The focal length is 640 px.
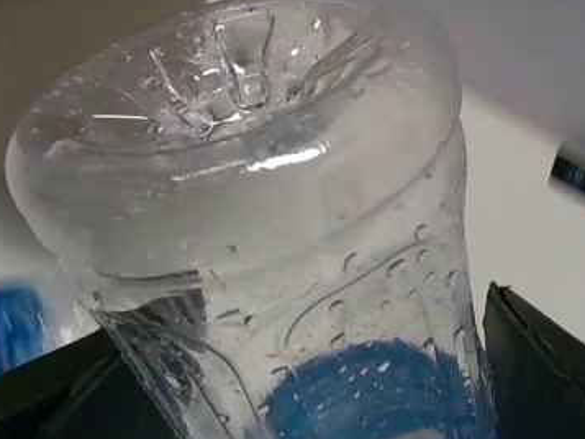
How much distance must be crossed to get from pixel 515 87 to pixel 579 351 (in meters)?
0.41

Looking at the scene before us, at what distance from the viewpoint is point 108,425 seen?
98 mm

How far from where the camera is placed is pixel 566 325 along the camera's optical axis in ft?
1.48

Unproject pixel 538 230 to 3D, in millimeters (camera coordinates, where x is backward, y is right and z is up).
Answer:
(-472, 188, -8)

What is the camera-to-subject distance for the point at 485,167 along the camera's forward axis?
1.586 feet

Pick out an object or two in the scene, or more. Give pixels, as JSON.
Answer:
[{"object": "blue-labelled bottle", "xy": [290, 320]}]

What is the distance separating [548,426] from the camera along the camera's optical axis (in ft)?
0.30

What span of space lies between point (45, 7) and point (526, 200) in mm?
367

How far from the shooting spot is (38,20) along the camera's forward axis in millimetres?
240

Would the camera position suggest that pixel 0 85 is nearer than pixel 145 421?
No

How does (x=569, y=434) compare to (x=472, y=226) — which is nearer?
(x=569, y=434)

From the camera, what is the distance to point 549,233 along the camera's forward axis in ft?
1.55

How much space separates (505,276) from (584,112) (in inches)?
5.41

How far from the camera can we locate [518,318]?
114 millimetres

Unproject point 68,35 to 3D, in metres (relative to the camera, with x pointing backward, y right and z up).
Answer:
(-0.256, -0.084, 0.070)

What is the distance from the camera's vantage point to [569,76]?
436 mm

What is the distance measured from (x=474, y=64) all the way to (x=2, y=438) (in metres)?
0.46
